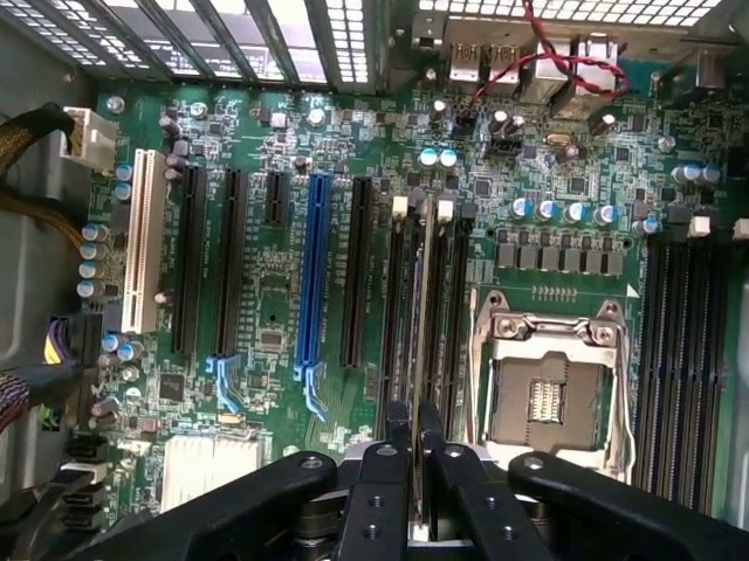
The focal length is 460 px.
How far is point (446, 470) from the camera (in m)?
0.103
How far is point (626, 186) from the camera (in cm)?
22.1
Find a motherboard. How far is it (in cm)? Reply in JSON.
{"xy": [308, 260], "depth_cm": 21.6}
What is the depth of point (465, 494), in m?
0.089
